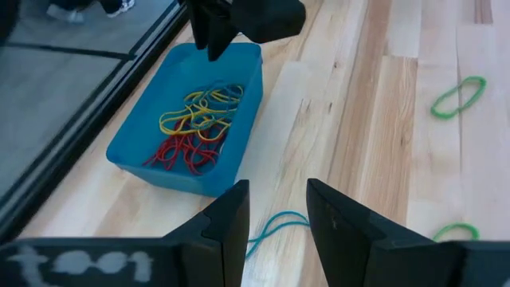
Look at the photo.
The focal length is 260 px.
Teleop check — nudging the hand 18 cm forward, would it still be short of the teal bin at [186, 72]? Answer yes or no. yes
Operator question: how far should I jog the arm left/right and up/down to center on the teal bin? left by 11.1 cm, up by 2.8 cm
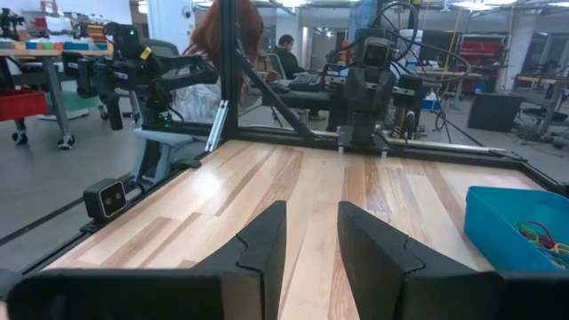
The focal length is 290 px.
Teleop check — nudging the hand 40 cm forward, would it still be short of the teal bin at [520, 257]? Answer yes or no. no
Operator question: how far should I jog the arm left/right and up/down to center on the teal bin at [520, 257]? right by 24.3 cm, down by 14.8 cm
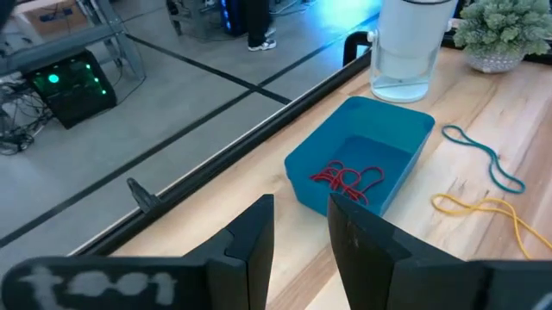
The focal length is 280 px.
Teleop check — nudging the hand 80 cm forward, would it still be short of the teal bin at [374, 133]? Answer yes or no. no
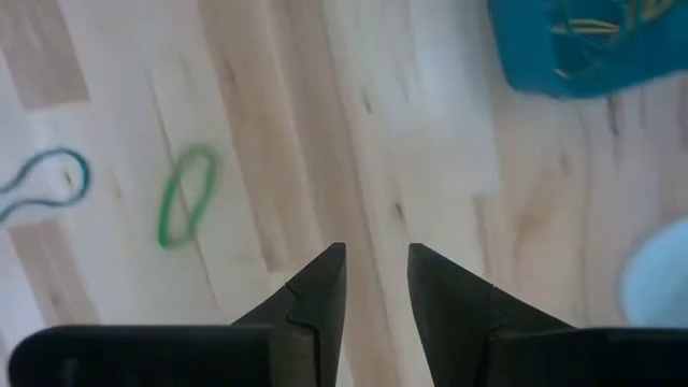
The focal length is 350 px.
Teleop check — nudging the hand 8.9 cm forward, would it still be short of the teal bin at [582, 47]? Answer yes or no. yes
